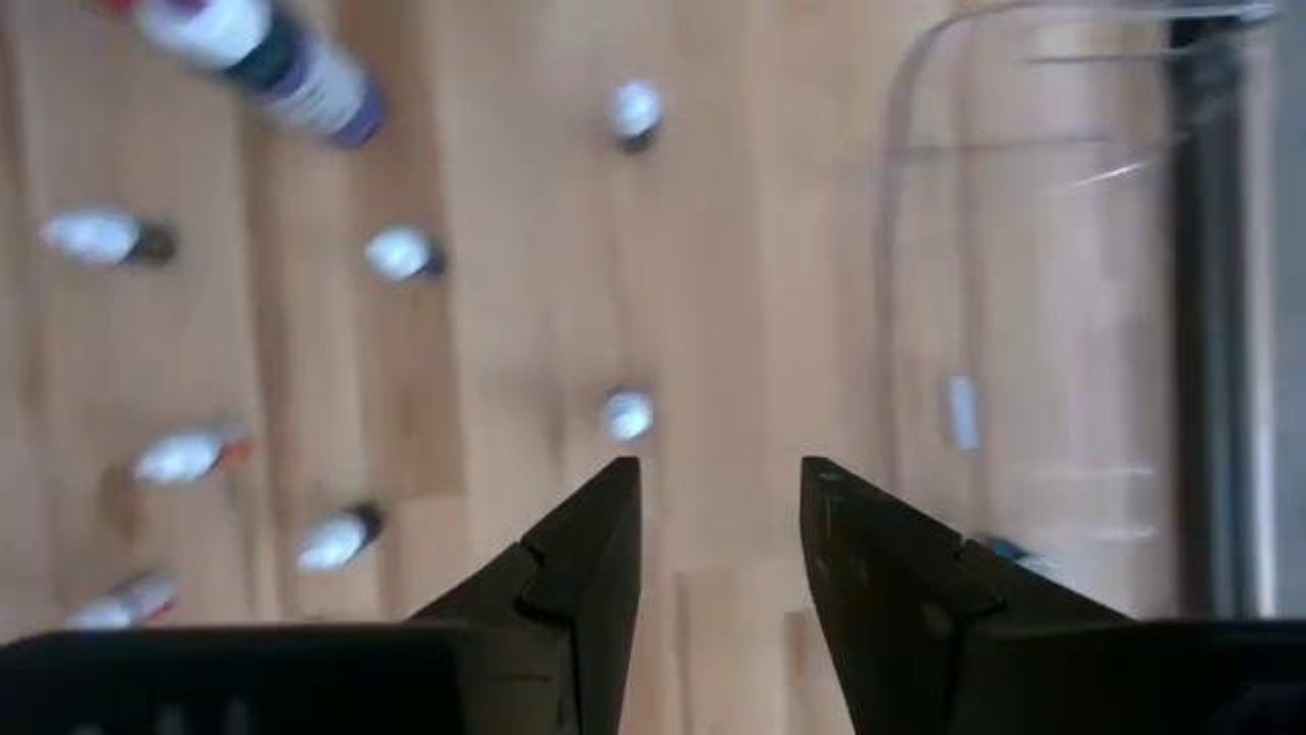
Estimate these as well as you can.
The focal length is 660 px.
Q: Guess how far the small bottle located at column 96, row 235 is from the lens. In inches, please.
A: ~9.7 in.
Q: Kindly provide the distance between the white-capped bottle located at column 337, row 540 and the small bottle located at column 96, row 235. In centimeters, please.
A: ~14.5 cm.
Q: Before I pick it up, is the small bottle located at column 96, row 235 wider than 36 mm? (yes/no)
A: No.
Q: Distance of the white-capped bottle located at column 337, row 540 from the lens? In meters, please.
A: ~0.253 m.
